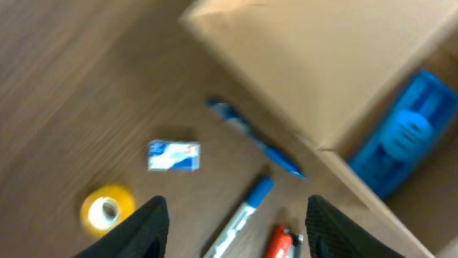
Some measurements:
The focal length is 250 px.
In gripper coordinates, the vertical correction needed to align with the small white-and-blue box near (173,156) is 89 millimetres down.
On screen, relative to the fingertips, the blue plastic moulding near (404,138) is higher.
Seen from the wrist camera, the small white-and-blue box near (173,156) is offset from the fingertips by 74 millimetres left.
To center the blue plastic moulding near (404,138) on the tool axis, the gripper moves 178 millimetres right and 64 millimetres down.
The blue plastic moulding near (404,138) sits 249 millimetres from the gripper's fingertips.
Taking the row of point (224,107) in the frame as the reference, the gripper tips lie below it.
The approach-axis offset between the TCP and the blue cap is 153 millimetres.
